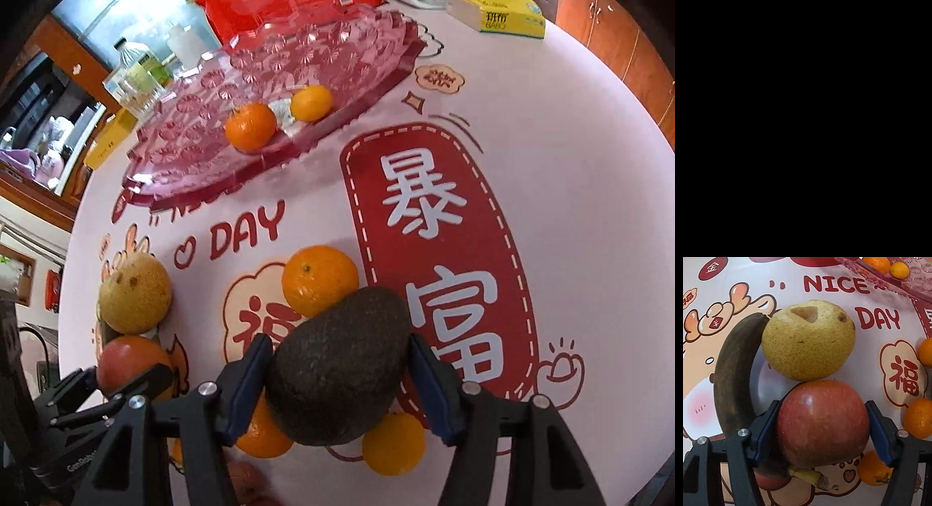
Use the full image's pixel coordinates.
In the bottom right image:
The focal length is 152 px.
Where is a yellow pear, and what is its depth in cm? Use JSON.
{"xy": [808, 340], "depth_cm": 9.2}
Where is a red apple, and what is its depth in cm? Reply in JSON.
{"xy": [822, 423], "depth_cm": 7.4}
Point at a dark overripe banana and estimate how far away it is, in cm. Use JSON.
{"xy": [733, 370], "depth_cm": 10.2}
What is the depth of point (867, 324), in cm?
17.3
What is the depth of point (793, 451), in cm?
7.4
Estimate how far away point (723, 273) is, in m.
0.160
